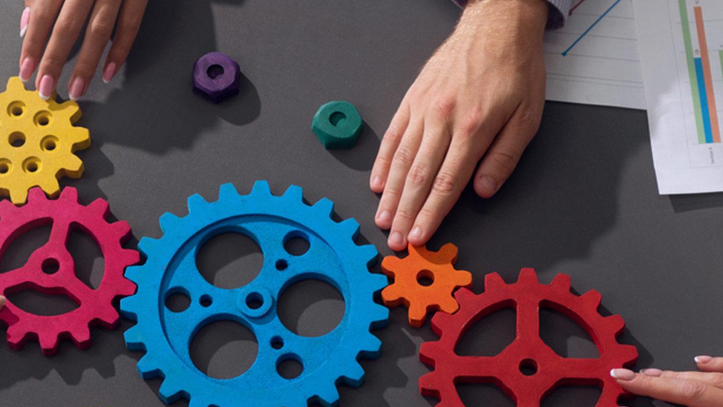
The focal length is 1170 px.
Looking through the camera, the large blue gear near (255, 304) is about 75.8 centimeters away.
